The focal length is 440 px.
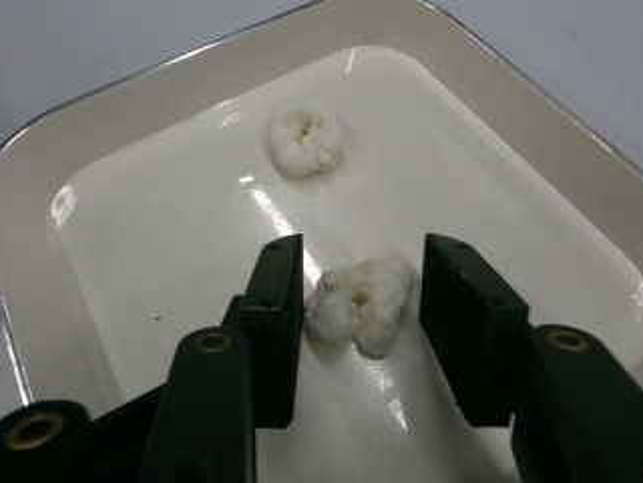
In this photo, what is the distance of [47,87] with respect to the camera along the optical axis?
0.155 metres

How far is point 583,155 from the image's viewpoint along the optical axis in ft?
0.386

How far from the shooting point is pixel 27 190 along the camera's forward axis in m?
0.122

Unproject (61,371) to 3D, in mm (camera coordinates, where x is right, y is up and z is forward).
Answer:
(-60, -30, 100)

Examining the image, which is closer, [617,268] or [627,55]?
[617,268]

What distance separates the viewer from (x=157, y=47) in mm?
164

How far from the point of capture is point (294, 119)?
128 millimetres

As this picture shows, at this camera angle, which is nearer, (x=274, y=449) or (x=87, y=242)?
(x=274, y=449)

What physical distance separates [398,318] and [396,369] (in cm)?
1.3

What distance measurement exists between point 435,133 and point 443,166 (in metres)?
0.013

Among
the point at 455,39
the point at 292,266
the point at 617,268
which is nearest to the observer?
the point at 292,266

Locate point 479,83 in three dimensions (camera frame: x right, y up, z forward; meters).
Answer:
(0.050, 0.050, 0.136)

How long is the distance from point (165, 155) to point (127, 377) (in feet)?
0.221

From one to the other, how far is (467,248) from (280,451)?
59 millimetres

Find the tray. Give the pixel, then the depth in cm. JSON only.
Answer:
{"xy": [13, 182], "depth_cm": 11.9}

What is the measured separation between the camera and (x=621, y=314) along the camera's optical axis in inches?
4.25

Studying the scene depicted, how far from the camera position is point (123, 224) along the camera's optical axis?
0.409 ft

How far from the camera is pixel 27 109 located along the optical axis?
0.150 metres
